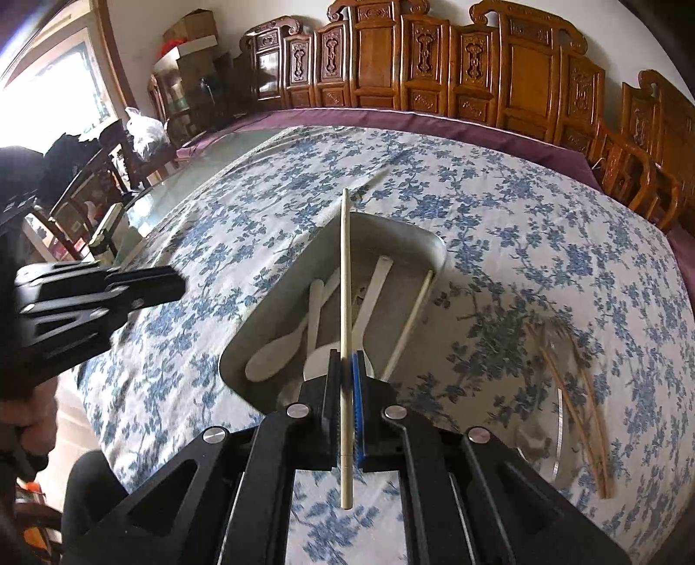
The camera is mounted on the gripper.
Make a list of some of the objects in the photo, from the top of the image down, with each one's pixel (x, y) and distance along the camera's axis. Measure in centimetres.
1. gray metal tray: [414, 250], 26.7 cm
2. white plastic spoon: [271, 358], 22.9 cm
3. white plastic spoon: [316, 365], 20.4 cm

